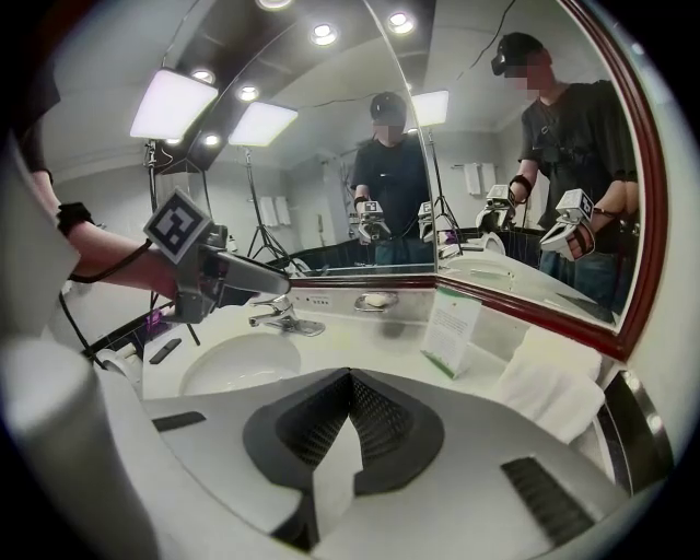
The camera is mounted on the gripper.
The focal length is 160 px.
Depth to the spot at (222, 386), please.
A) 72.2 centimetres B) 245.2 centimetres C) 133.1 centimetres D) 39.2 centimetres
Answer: D)
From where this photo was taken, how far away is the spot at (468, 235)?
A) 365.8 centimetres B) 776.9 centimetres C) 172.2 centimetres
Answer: C)
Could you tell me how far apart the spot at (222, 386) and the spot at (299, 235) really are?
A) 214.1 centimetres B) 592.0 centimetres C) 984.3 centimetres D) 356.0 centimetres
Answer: A)
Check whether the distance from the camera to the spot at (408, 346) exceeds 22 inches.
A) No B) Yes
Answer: A)
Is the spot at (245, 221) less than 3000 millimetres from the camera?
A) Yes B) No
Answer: A)
